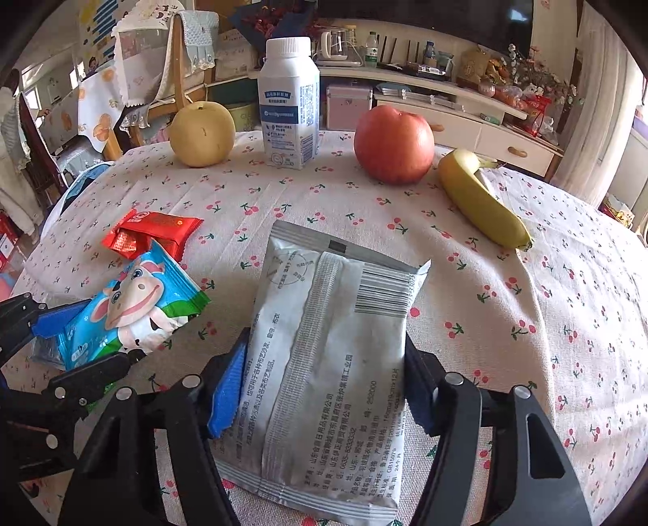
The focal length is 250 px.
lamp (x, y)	not in frame
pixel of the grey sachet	(324,364)
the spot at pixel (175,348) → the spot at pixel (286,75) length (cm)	22.1
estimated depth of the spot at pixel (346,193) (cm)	20.8
